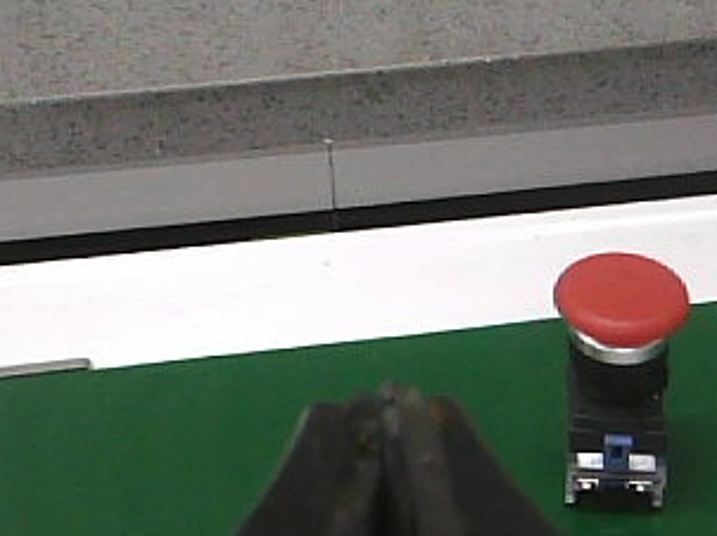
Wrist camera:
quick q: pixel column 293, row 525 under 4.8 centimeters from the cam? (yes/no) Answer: No.
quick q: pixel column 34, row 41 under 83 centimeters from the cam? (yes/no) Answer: Yes.
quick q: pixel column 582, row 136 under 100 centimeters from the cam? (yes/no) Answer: Yes.
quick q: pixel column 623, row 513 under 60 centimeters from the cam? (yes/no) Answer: Yes.
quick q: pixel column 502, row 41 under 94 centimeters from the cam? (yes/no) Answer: Yes.
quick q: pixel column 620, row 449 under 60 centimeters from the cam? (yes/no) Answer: Yes.
